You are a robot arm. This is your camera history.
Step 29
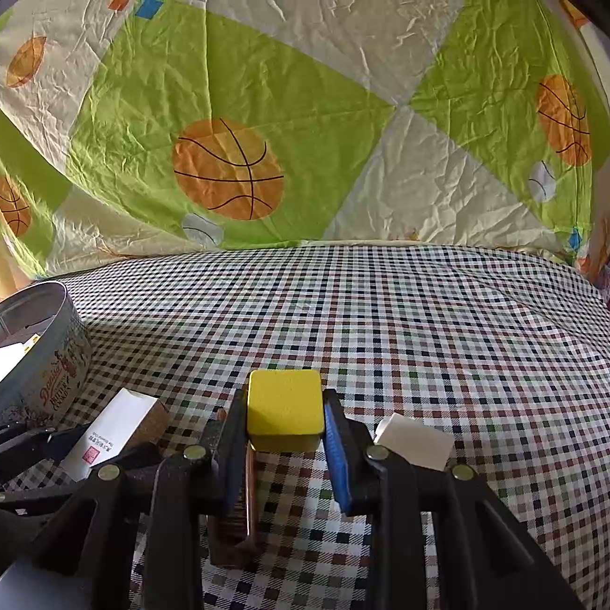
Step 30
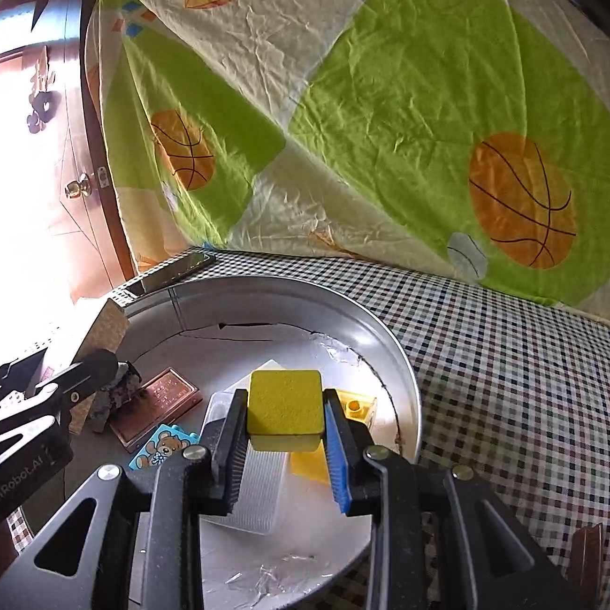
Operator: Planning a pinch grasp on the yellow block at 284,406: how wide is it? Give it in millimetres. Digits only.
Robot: 28
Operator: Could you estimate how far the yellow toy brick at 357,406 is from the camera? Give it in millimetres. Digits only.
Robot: 151
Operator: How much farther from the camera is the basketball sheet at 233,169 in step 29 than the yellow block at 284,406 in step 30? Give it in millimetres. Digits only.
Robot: 242
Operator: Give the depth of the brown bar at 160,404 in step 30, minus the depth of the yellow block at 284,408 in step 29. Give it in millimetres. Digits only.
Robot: 92
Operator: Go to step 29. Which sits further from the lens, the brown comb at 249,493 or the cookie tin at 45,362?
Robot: cookie tin
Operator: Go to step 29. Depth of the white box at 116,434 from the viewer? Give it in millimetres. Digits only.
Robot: 142
